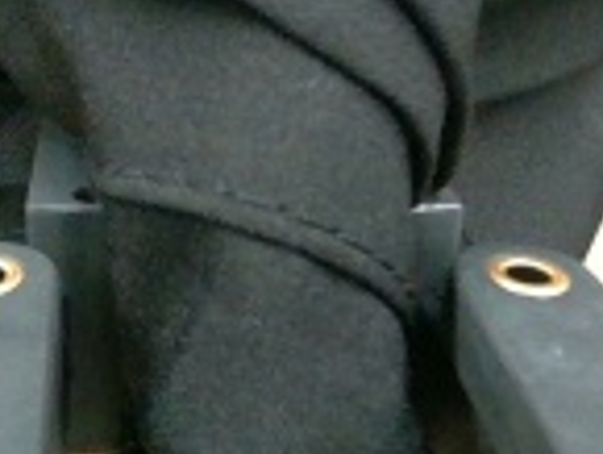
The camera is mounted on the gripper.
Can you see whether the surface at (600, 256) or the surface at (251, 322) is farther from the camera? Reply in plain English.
The surface at (600, 256) is further away.
